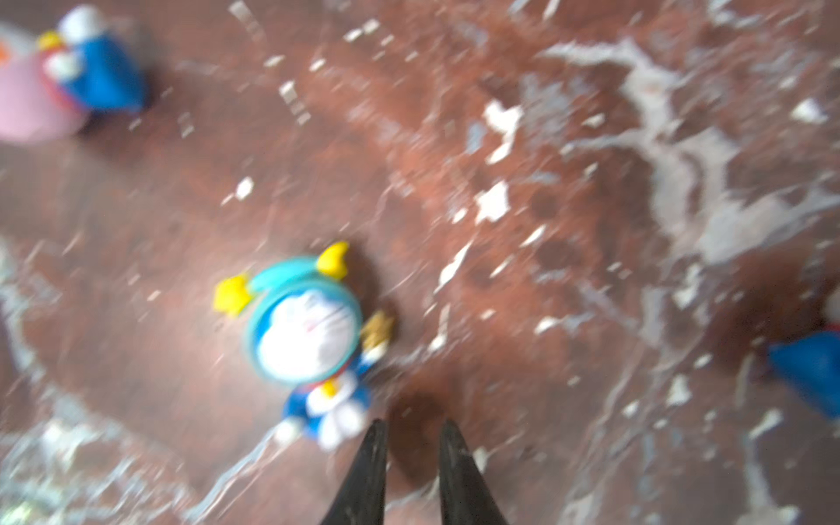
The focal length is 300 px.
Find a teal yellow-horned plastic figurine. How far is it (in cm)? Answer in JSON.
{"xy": [304, 325], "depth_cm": 7.7}
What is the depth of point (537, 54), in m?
0.09
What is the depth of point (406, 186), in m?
0.10
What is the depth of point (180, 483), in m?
0.11
